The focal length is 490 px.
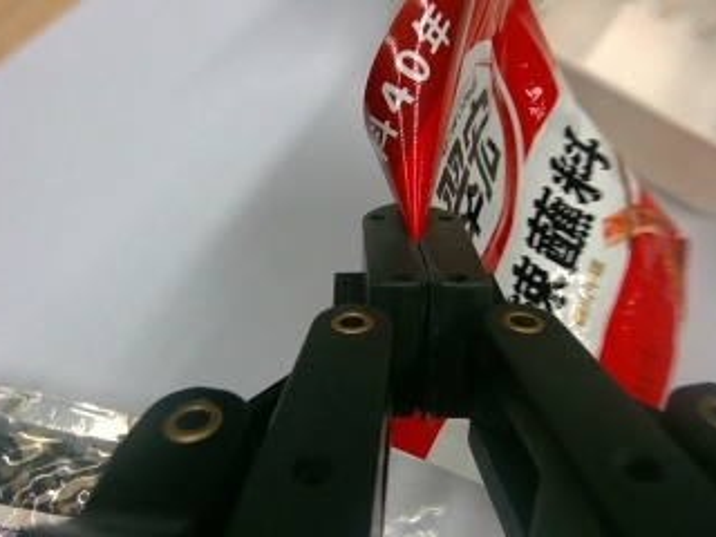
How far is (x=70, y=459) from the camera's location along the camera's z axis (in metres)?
0.178

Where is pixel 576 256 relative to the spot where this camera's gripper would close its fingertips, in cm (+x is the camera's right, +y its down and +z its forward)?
(5.6, 0.1, 3.4)

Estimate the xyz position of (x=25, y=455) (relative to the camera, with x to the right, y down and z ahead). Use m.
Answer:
(-0.119, 0.067, 0.177)

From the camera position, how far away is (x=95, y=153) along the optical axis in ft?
0.788

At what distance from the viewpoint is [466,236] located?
10.5 centimetres

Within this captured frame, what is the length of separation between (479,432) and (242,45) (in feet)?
0.842

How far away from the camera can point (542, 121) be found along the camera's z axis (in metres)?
0.141

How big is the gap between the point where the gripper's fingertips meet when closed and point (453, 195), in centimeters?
4.9

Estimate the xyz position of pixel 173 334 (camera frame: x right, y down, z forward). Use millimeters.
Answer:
(-78, 28, 209)

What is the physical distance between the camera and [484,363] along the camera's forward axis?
0.257ft

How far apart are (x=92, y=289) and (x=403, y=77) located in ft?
0.571

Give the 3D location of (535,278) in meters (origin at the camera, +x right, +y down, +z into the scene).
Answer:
(0.053, 0.003, 0.143)

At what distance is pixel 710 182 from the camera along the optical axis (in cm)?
22.4

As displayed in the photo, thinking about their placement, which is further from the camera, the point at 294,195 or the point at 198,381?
the point at 294,195

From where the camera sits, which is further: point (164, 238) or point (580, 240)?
point (164, 238)

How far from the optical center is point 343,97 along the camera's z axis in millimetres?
262

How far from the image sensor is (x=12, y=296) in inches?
8.31

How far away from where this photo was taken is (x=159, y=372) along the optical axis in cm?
20.2

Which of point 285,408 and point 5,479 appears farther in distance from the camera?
point 5,479

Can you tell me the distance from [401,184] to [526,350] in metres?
0.049

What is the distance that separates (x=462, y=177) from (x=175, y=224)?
0.142 meters

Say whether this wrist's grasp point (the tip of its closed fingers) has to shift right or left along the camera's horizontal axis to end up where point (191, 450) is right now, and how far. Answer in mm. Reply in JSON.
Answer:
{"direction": "left", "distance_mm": 28}

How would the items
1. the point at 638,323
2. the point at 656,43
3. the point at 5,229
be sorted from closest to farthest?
the point at 638,323, the point at 5,229, the point at 656,43

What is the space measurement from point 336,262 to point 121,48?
17.1 cm

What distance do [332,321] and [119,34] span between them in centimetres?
26.5

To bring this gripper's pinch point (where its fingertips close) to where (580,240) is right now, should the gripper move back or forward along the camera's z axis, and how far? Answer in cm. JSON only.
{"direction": "forward", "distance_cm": 3.3}

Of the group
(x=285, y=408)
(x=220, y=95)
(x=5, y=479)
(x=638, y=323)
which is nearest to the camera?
(x=285, y=408)
